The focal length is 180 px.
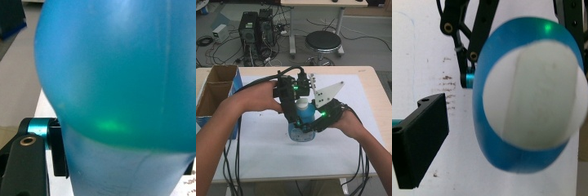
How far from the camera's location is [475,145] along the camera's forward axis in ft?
1.064

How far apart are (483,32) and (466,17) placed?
9.18 inches

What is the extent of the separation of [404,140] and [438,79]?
0.893 feet

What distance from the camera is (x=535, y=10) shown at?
0.304 meters

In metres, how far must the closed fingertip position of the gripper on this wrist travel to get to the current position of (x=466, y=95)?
0.221

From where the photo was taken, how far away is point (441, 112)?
0.099 m

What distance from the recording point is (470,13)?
1.043 feet

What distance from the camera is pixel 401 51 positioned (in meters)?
0.336

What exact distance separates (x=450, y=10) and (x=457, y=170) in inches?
11.29

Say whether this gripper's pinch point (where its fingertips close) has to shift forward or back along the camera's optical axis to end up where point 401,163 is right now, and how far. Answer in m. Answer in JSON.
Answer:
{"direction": "back", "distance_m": 0.041}

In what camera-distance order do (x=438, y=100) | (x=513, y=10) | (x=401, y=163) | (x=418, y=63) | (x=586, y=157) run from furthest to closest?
(x=586, y=157)
(x=418, y=63)
(x=513, y=10)
(x=438, y=100)
(x=401, y=163)

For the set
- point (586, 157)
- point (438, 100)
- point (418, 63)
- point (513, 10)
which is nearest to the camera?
point (438, 100)

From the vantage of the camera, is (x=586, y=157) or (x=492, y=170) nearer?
(x=492, y=170)

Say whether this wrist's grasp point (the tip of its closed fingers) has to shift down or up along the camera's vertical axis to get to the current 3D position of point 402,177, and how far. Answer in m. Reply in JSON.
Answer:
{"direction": "down", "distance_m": 0.024}

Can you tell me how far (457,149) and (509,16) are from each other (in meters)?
0.254

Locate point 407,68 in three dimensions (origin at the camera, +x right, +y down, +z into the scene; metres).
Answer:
(-0.149, -0.053, 0.336)

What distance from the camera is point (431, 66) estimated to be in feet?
1.082

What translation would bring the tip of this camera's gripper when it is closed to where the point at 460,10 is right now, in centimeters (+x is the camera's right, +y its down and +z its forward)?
(-3.9, -6.5, 0.5)

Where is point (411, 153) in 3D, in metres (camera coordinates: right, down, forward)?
(-0.030, 0.022, 0.072)

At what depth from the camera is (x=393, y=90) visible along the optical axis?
0.341 meters

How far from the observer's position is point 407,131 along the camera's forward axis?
0.227 ft

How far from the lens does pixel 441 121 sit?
0.325ft

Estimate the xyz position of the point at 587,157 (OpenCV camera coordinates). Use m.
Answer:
(0.247, 0.150, 0.425)

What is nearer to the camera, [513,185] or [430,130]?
[430,130]

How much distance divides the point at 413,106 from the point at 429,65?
8.0 cm

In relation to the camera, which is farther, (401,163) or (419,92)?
(419,92)

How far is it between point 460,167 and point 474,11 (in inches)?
11.08
